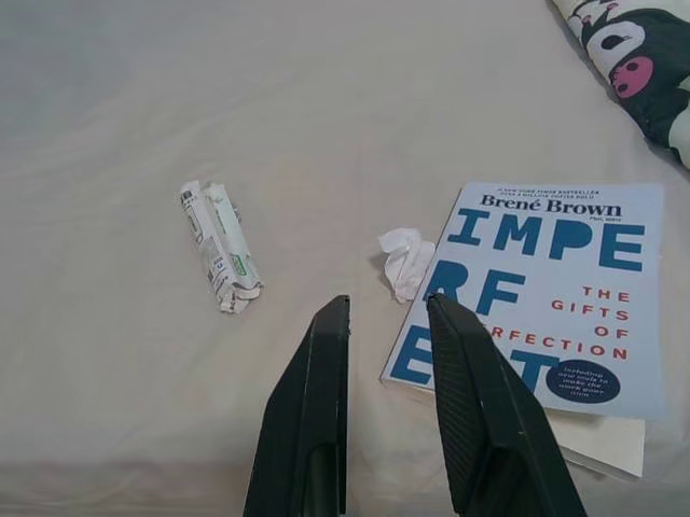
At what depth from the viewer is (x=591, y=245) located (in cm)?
29.4

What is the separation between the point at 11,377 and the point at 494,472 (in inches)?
14.54

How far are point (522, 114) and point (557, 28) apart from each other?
18.0cm

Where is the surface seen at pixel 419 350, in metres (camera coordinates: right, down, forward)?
(0.046, 0.063, 0.274)

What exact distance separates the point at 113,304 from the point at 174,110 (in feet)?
0.876

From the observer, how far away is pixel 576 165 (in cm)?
37.7

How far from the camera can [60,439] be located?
0.287 meters

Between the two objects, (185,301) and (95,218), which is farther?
(95,218)

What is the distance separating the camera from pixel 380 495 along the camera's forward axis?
10.38 inches

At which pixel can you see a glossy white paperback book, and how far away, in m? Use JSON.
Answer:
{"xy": [550, 291], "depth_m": 0.278}

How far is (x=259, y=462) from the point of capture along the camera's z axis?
2.53 inches

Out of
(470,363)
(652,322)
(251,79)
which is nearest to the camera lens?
(470,363)

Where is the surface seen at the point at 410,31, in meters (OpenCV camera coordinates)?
(0.082, -0.283, 0.558)

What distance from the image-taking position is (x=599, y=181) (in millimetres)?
362

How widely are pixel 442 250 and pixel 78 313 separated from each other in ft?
0.951

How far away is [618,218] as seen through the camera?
0.302 metres

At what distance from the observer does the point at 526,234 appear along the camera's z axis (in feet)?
1.036

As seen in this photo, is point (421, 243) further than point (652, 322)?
Yes
